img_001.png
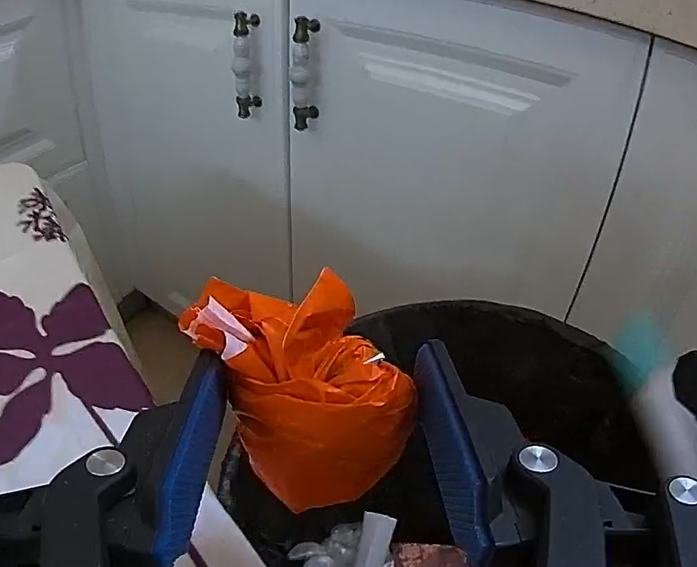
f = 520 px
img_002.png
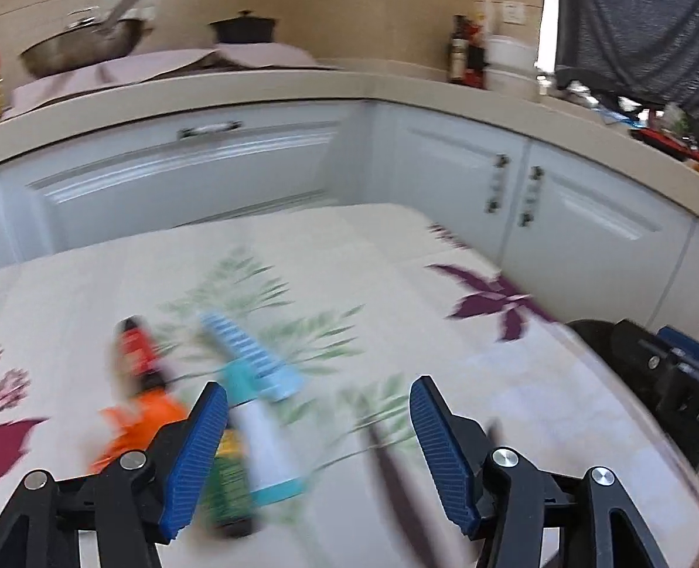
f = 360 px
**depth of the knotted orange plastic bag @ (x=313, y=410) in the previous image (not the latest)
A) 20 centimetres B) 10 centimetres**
B) 10 centimetres

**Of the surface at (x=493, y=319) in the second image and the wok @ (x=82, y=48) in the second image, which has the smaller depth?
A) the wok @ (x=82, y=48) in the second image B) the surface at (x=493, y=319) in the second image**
B) the surface at (x=493, y=319) in the second image

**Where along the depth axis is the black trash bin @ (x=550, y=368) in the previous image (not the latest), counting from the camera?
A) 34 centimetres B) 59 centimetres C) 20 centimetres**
A) 34 centimetres

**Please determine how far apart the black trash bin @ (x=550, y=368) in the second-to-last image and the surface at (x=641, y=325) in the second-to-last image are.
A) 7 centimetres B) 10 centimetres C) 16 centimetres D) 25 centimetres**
C) 16 centimetres

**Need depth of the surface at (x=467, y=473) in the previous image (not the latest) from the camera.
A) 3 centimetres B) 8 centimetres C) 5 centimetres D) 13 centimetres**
B) 8 centimetres

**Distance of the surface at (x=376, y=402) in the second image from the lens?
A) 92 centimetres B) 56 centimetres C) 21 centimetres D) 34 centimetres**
C) 21 centimetres

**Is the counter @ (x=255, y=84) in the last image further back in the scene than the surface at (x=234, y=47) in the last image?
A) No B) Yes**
A) No

